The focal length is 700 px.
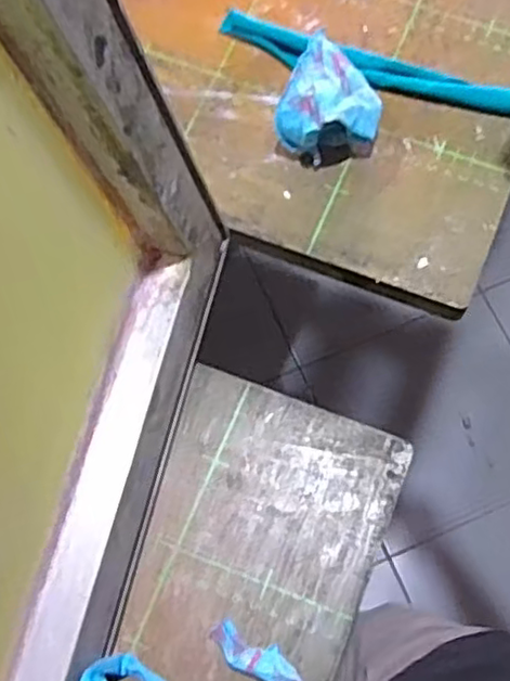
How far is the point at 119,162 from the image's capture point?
0.317 meters

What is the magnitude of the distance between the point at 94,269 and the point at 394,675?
41.2 centimetres

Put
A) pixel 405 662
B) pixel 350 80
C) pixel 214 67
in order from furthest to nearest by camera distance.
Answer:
pixel 405 662 > pixel 214 67 > pixel 350 80

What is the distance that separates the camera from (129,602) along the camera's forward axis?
1.148 ft

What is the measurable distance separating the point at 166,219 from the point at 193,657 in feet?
0.703

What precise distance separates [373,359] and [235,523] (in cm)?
98.3

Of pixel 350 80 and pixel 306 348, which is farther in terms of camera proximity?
pixel 306 348

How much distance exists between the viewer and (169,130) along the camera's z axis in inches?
13.30

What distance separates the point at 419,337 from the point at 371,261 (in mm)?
924

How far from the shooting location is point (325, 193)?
437 millimetres

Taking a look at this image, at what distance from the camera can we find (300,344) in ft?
4.364

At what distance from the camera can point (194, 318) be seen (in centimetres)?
38.4

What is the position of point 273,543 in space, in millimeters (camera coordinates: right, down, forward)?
(10, 106, 360)

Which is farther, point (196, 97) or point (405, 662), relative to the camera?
point (405, 662)

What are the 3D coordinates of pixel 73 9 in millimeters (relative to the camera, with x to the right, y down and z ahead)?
(-61, -110, 261)

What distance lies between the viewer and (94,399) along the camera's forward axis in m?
0.345

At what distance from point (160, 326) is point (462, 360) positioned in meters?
1.068

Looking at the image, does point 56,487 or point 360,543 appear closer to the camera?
point 56,487

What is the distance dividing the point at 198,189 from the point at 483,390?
3.515 ft

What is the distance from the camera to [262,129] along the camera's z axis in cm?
46.0

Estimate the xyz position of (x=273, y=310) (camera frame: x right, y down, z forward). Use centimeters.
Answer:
(3.6, -5.2, 133.6)

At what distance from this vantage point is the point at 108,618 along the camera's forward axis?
33.2 centimetres

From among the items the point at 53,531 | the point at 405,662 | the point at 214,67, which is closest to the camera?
the point at 53,531
